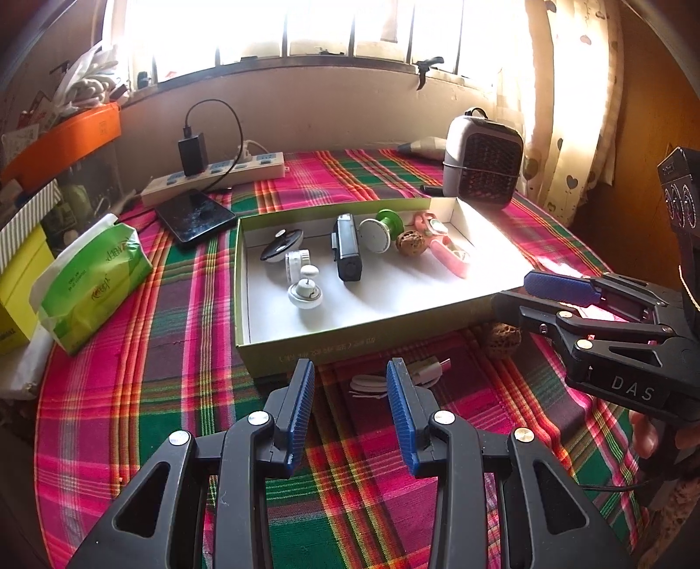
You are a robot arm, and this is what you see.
Is the distance from the camera to the walnut at x=411, y=241 greater than the distance to the spot at x=425, y=106? Return JSON. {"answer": false}
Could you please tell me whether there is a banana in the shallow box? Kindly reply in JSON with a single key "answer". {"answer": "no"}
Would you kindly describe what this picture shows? A table with a colourful plaid cloth holds an open box of small objects in front of a bright window, with black gripper jaws in the foreground and another gripper held at the right.
How much distance separates the camera from the green-and-white spool at x=382, y=227? In inches, please. Return JSON. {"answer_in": 9.0}
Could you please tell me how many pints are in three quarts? There are six pints in three quarts.
which is nearer, the black gadget at x=346, y=247 or the shallow box at x=306, y=351
Return JSON. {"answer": "shallow box"}
Which sits in front relative to the camera, the plaid tablecloth at x=131, y=385 or the spot at x=446, y=247? Return JSON. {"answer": "plaid tablecloth"}
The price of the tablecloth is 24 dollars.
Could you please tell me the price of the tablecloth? 24 dollars
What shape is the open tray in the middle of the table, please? Rectangular
